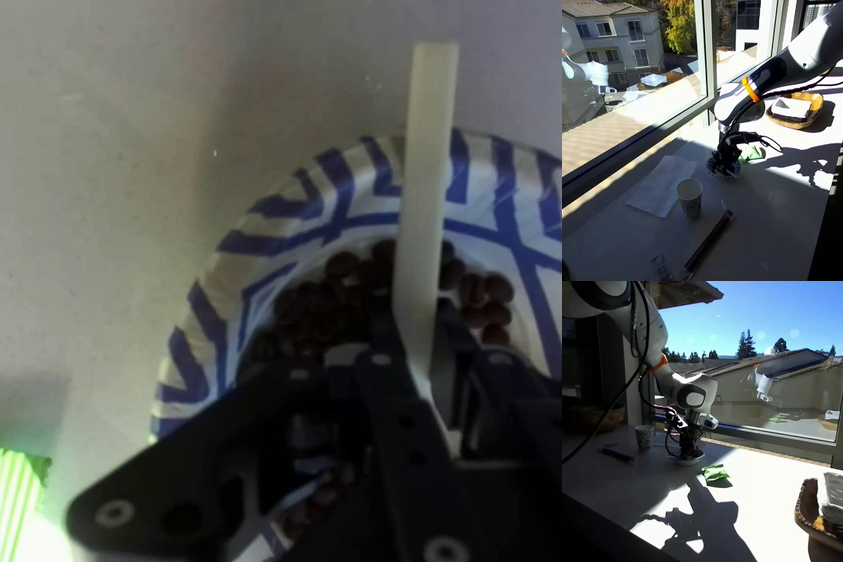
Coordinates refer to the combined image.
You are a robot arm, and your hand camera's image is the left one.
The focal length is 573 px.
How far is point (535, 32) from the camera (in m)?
0.178
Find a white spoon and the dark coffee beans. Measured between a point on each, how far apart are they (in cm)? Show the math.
White spoon: at (424, 156), depth: about 14.9 cm
Dark coffee beans: at (312, 313), depth: about 17.2 cm
Offset in the image plane: about 5.1 cm
Depth offset = 17.2 - 14.9 = 2.3 cm
Straight-line distance = sqrt(offset in the image plane^2 + depth offset^2) = sqrt(5.1^2 + 2.3^2) = 5.6 cm
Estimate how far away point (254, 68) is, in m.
0.162
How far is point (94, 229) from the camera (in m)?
0.160
